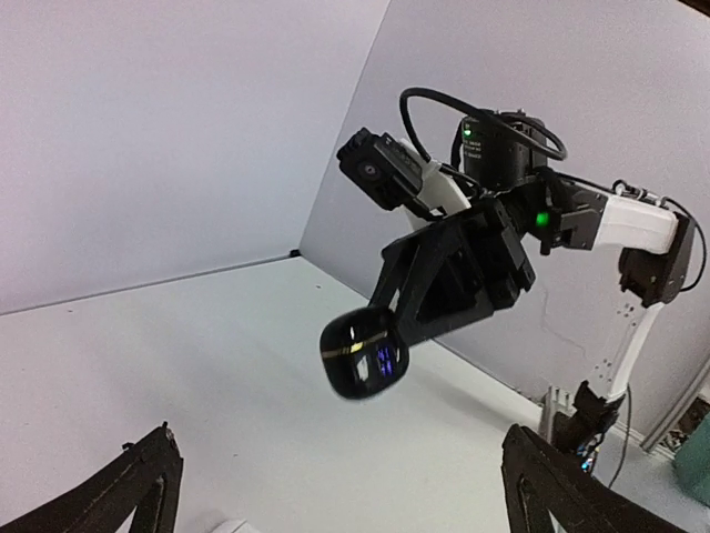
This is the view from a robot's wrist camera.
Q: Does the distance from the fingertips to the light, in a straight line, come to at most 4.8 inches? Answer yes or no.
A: No.
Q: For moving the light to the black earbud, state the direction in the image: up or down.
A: down
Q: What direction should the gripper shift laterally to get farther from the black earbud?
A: left
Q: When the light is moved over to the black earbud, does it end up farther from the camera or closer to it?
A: closer
